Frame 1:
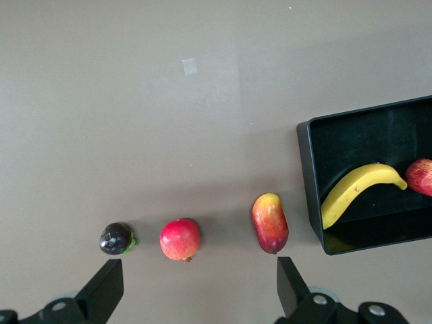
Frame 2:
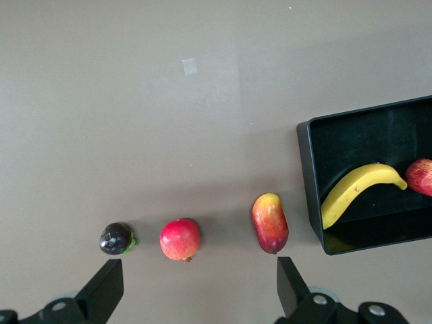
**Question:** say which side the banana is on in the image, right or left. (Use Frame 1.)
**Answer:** right

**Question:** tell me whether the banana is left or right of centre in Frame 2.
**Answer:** right

